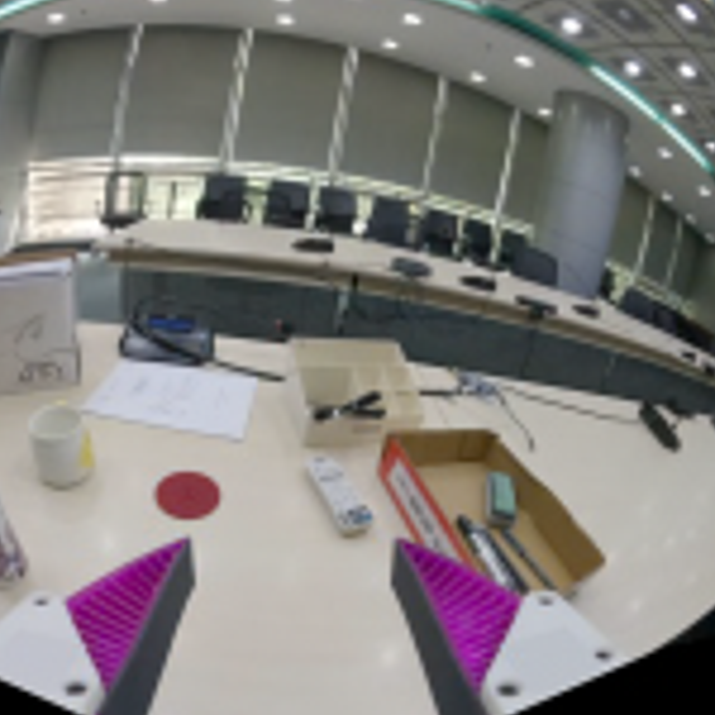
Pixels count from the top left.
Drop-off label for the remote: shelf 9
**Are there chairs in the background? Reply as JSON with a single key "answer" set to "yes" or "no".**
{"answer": "yes"}

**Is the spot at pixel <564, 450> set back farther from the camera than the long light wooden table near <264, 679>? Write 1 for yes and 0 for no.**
1

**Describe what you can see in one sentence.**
My two gripper fingers reach over a pale table scattered with everyday items, in a large meeting room with rows of dark chairs and covered windows.

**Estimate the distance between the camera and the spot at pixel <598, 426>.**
~100.7 centimeters

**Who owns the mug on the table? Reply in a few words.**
Can't tell from the photo.

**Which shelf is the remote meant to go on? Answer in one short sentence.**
The remote should go on shelf 9.

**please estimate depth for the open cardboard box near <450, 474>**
~68.5 centimeters

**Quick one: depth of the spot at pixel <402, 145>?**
~511.8 centimeters

